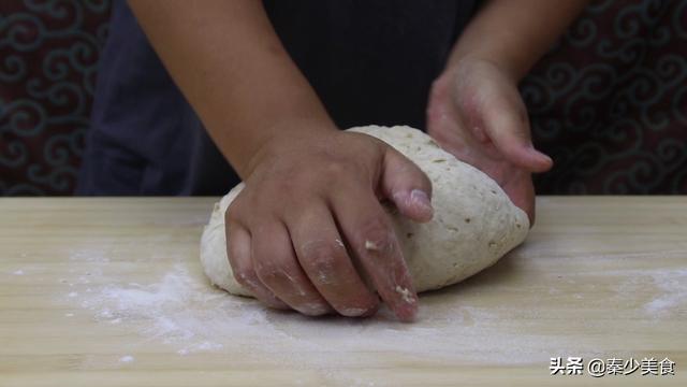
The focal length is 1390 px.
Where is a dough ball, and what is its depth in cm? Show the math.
Pixel: (423, 245)
Opposite edges: (201, 242), (520, 210)
Size in the image = sqrt((520 - 201)**2 + (242 - 210)**2) = 321 px
Real size ~ 23.0 cm
Depth = focal length * real size / size in the image = 1390 * 23.0 / 321 = 99.6 cm
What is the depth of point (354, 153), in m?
0.921
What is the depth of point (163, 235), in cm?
110.0
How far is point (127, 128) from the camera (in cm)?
128.7
